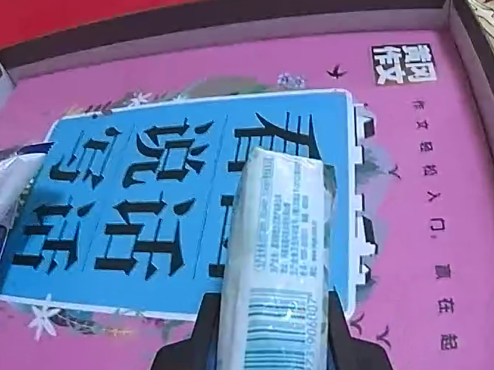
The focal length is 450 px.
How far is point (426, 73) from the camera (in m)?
0.21
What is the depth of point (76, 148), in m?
0.22
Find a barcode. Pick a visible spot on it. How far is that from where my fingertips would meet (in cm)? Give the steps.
Where the fingertips would meet: at (276, 315), depth ≈ 12.9 cm
Barcode: at (277, 348), depth ≈ 8.9 cm
Forward = object depth − fingertip depth = 8.9 − 12.9 = -4.0 cm
Right of the fingertips ≈ 0.0 cm
Down from the fingertips ≈ -0.4 cm
Straight-line distance = √(forward² + right² + down²) = √((-4.0)² + 0.0² + (-0.4)²) = 4.0 cm
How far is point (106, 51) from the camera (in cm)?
25.9
